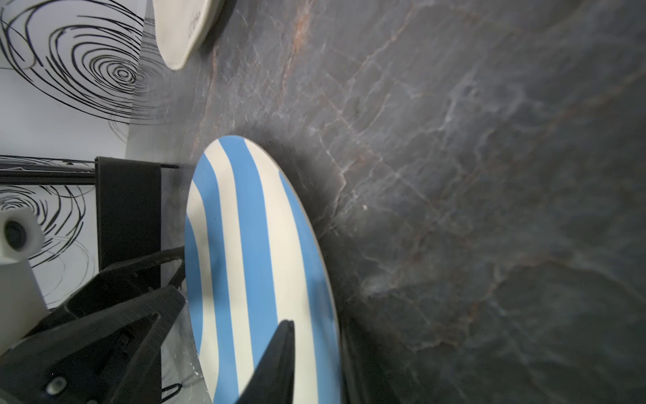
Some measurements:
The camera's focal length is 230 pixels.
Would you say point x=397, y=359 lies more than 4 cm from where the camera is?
Yes
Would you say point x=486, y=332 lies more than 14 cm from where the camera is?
No
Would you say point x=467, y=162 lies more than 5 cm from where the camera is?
Yes
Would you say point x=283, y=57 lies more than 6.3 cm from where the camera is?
Yes
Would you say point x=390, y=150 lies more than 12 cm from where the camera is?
No
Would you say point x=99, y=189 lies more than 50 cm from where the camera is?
No
